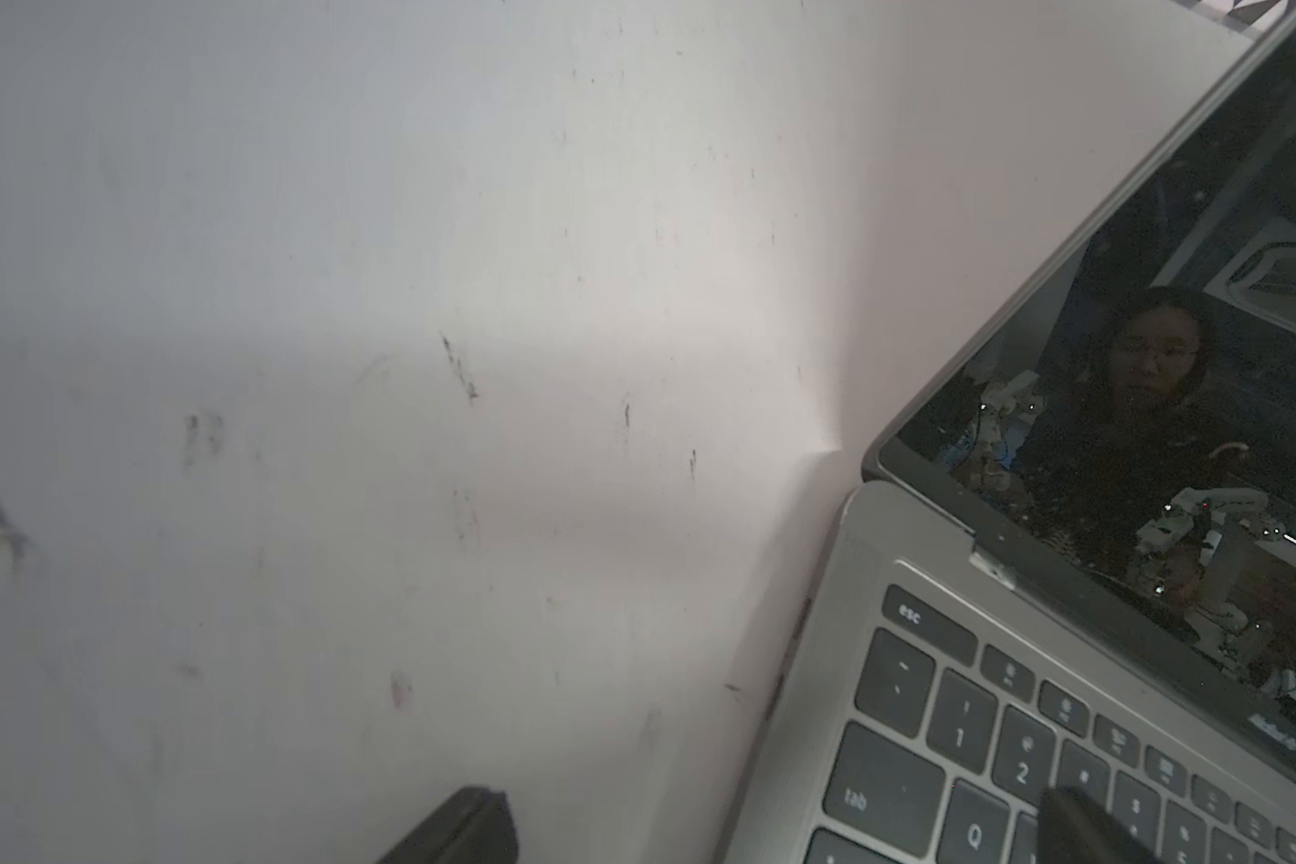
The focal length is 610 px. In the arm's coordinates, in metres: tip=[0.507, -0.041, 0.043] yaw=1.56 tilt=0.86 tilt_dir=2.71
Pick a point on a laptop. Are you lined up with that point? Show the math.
Laptop: pixel (1037, 624)
Where the gripper would land if lowered vertically: (650, 751)
Gap right in the image: about 0.099 m
Gap up in the image: about 0.023 m
Image right, in the arm's axes = (cos(yaw), sin(yaw)) = (cos(1.56), sin(1.56)) = (0.011, 1.000)
Image up, in the arm's axes = (-sin(yaw), cos(yaw)) = (-1.000, 0.011)
Move = gap right * image right + gap up * image up = 0.099 * (0.011, 1.000) + 0.023 * (-1.000, 0.011) = (-0.022, 0.099) m
Target = tip + move = (0.507, -0.041) + (-0.022, 0.099) = (0.485, 0.058) m
Length of the move = sqrt((-0.022)^2 + 0.099^2) = 0.101 m
Lined up (within 0.02 m)? 0.101 >= 0.02, so no
